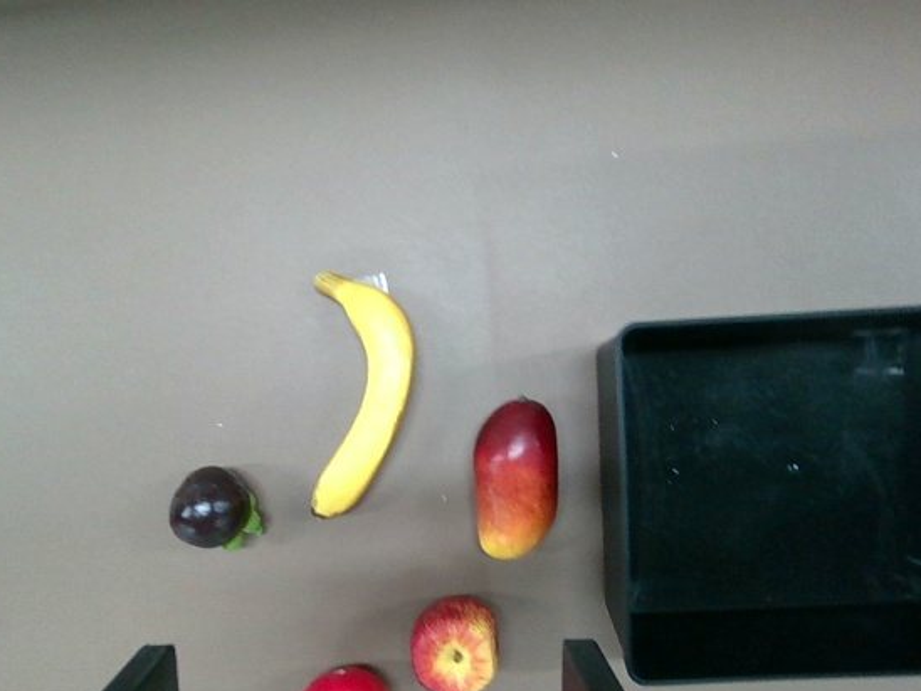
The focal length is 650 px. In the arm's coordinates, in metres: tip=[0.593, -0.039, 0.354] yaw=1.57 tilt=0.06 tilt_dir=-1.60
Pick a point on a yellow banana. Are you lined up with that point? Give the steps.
Yellow banana: pixel (370, 389)
Going straight down, the gripper lands at: (430, 449)
Error right in the picture ≈ -0.043 m
Error up in the picture ≈ 0.051 m
Picture right, in the arm's axes = (cos(yaw), sin(yaw)) = (cos(1.57), sin(1.57)) = (0.001, 1.000)
Picture up, in the arm's axes = (-sin(yaw), cos(yaw)) = (-1.000, 0.001)
Move = error right × picture right + error up × picture up = -0.043 × (0.001, 1.000) + 0.051 × (-1.000, 0.001) = (-0.051, -0.043) m
New position = tip + move = (0.593, -0.039) + (-0.051, -0.043) = (0.542, -0.082) m
Distance to move = √((-0.051)² + (-0.043)²) = 0.067 m
Lined up (within 0.02 m)? 0.067 ≥ 0.02, so no
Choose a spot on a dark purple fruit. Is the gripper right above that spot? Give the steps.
Dark purple fruit: pixel (214, 506)
Going straight down, the gripper lands at: (430, 449)
Error right in the picture ≈ -0.158 m
Error up in the picture ≈ -0.032 m
Picture right, in the arm's axes = (cos(yaw), sin(yaw)) = (cos(1.57), sin(1.57)) = (0.001, 1.000)
Picture up, in the arm's axes = (-sin(yaw), cos(yaw)) = (-1.000, 0.001)
Move = error right × picture right + error up × picture up = -0.158 × (0.001, 1.000) + (-0.032) × (-1.000, 0.001) = (0.032, -0.158) m
New position = tip + move = (0.593, -0.039) + (0.032, -0.158) = (0.625, -0.197) m
Distance to move = √(0.032² + (-0.158)²) = 0.161 m
Lined up (within 0.02 m)? 0.161 ≥ 0.02, so no
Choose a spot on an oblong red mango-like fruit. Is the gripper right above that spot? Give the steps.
Oblong red mango-like fruit: pixel (520, 478)
Going straight down, the gripper lands at: (430, 449)
Error right in the picture ≈ 0.066 m
Error up in the picture ≈ -0.014 m
Picture right, in the arm's axes = (cos(yaw), sin(yaw)) = (cos(1.57), sin(1.57)) = (0.001, 1.000)
Picture up, in the arm's axes = (-sin(yaw), cos(yaw)) = (-1.000, 0.001)
Move = error right × picture right + error up × picture up = 0.066 × (0.001, 1.000) + (-0.014) × (-1.000, 0.001) = (0.014, 0.066) m
New position = tip + move = (0.593, -0.039) + (0.014, 0.066) = (0.607, 0.027) m
Distance to move = √(0.014² + 0.066²) = 0.067 m
Lined up (within 0.02 m)? 0.067 ≥ 0.02, so no
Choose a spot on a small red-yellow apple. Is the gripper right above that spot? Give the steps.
Small red-yellow apple: pixel (456, 644)
Going straight down, the gripper lands at: (430, 449)
Error right in the picture ≈ 0.018 m
Error up in the picture ≈ -0.135 m
Picture right, in the arm's axes = (cos(yaw), sin(yaw)) = (cos(1.57), sin(1.57)) = (0.001, 1.000)
Picture up, in the arm's axes = (-sin(yaw), cos(yaw)) = (-1.000, 0.001)
Move = error right × picture right + error up × picture up = 0.018 × (0.001, 1.000) + (-0.135) × (-1.000, 0.001) = (0.135, 0.018) m
New position = tip + move = (0.593, -0.039) + (0.135, 0.018) = (0.728, -0.021) m
Distance to move = √(0.135² + 0.018²) = 0.136 m
Lined up (within 0.02 m)? 0.136 ≥ 0.02, so no
